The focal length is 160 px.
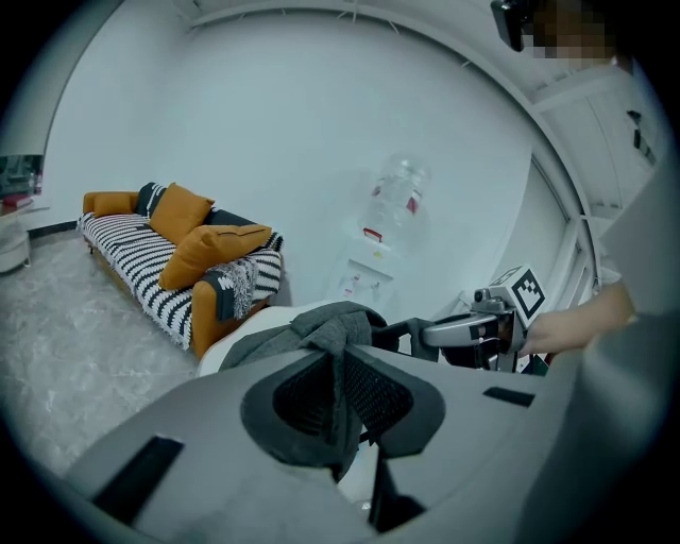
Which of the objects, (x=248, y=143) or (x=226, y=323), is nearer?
(x=226, y=323)

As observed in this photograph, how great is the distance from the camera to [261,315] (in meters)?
0.591

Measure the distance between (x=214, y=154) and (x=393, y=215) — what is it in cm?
142.1

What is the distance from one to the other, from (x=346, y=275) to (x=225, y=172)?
119.0 cm

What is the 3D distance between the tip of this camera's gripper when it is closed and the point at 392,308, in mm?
1197

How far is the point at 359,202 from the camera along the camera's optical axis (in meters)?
1.007

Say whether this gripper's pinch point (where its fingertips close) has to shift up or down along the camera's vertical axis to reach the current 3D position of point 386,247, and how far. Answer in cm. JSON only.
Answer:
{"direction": "up", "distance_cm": 16.7}

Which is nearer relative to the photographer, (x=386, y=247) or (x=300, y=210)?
(x=386, y=247)

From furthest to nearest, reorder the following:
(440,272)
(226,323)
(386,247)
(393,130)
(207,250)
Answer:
(440,272), (393,130), (386,247), (226,323), (207,250)

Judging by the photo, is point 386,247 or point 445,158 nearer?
point 386,247

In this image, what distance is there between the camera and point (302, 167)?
0.954 metres

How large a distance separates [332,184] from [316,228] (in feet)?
1.034

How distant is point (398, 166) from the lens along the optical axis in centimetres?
71.2

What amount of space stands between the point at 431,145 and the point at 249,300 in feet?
4.853

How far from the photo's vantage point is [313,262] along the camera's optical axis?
3.671ft

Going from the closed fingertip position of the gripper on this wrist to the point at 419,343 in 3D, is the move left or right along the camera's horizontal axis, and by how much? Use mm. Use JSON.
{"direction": "right", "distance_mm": 107}

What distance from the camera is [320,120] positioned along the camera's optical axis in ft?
2.836

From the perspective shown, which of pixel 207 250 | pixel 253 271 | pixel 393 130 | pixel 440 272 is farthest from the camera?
pixel 440 272

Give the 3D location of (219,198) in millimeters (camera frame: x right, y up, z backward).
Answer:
(-921, 550, -1005)

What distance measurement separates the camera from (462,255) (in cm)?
109.7

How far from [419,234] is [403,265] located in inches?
17.33

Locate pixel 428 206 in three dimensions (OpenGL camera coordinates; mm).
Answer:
(627, 445, -1006)

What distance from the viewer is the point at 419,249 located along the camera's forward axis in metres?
1.083

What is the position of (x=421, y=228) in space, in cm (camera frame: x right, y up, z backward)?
(57.7, 28.9, -104.7)

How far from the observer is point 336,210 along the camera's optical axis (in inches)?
40.32

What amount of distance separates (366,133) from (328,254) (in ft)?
2.887

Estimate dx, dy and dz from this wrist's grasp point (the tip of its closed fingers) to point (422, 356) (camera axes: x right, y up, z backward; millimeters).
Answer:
(110, -70, -88)
